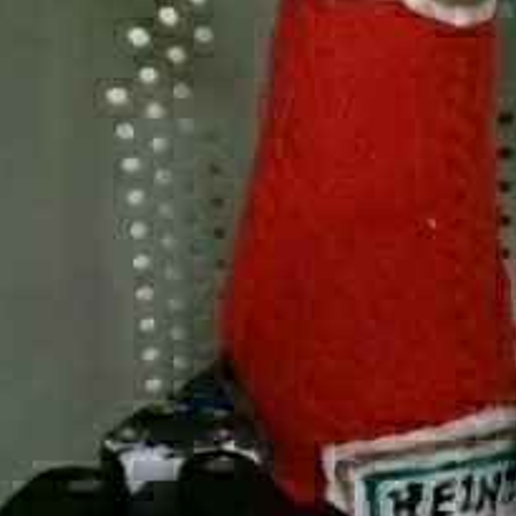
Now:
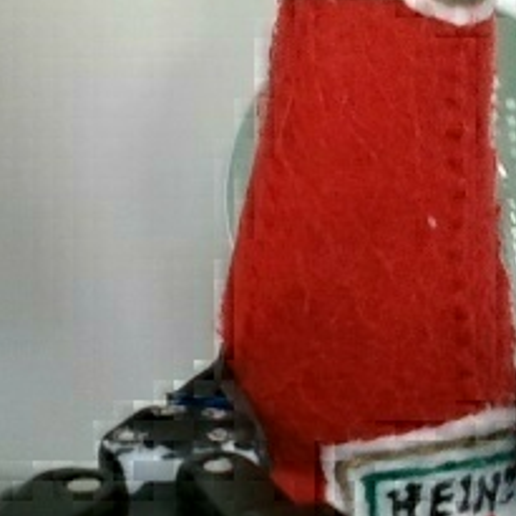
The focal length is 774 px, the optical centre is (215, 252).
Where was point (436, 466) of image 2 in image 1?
moved
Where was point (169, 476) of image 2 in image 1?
moved
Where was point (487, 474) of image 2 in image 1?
moved
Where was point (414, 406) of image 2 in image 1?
moved
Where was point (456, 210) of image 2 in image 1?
moved
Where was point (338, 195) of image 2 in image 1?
moved
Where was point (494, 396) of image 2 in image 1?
moved
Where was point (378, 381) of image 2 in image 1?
moved
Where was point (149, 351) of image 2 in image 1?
hidden
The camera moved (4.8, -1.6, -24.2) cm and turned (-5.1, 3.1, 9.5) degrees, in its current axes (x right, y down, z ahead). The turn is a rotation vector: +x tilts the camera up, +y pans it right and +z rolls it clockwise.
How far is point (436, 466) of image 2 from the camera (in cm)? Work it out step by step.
Same point in image 1: it moved, so can't triangulate
Depth by eye ≈ 13.4 cm
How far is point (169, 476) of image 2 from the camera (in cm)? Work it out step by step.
Same point in image 1: it moved, so can't triangulate
Depth by eye ≈ 11.3 cm
